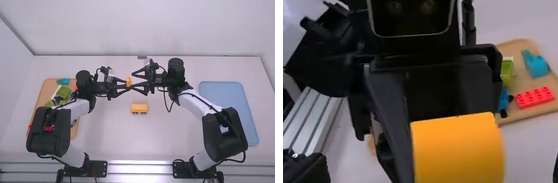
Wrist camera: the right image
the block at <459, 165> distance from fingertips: 0.7 cm
